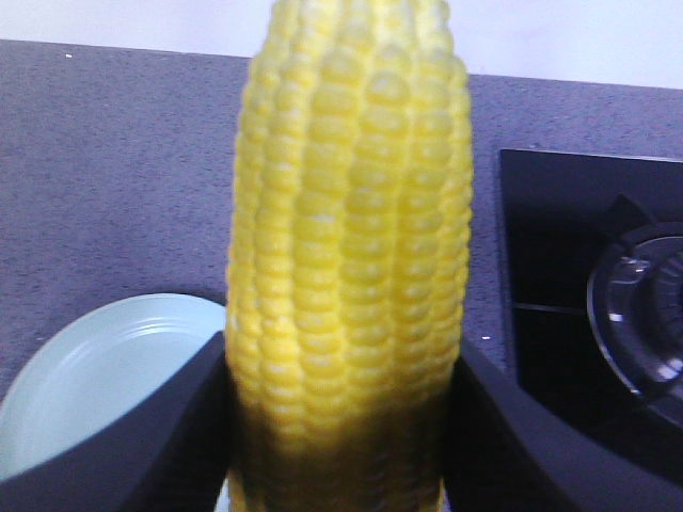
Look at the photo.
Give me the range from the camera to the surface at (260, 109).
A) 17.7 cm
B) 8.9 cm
B) 8.9 cm
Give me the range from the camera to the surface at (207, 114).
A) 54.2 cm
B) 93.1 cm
A) 54.2 cm
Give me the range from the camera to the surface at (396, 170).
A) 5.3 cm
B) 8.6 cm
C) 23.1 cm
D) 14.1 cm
B) 8.6 cm
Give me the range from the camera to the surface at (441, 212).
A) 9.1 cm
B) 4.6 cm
A) 9.1 cm
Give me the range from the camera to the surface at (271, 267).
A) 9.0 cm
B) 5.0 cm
A) 9.0 cm
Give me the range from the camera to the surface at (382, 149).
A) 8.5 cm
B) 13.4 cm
A) 8.5 cm
